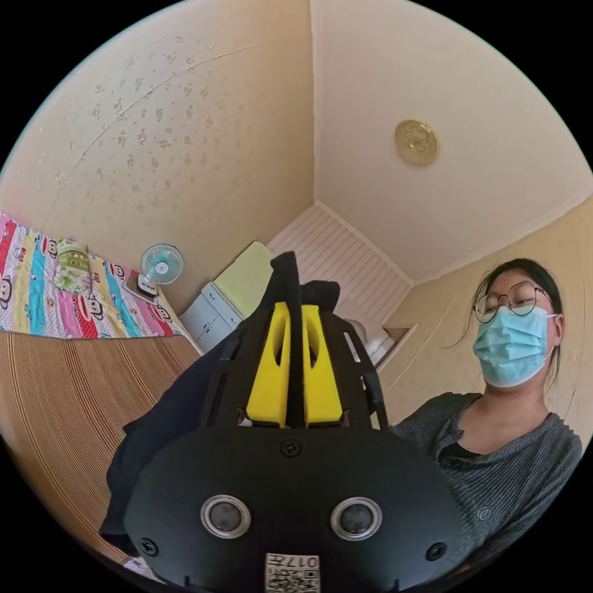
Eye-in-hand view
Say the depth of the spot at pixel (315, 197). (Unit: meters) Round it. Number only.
2.63
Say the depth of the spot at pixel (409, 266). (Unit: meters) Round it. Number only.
2.26
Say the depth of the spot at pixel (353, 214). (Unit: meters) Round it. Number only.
2.36
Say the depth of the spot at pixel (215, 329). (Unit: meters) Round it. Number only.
2.05
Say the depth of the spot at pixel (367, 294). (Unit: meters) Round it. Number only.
2.39
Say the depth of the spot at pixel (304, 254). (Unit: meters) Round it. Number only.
2.56
